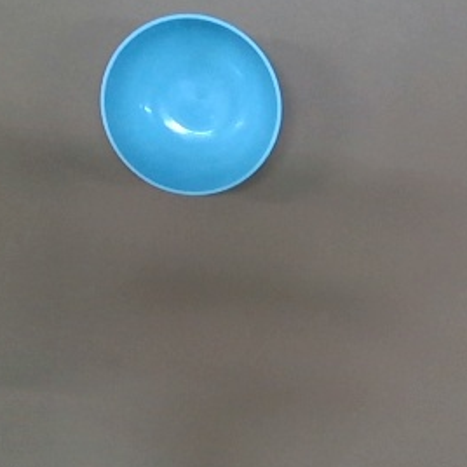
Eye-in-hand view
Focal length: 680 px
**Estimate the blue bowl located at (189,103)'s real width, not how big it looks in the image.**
0.135 m

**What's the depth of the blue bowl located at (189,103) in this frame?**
0.546 m

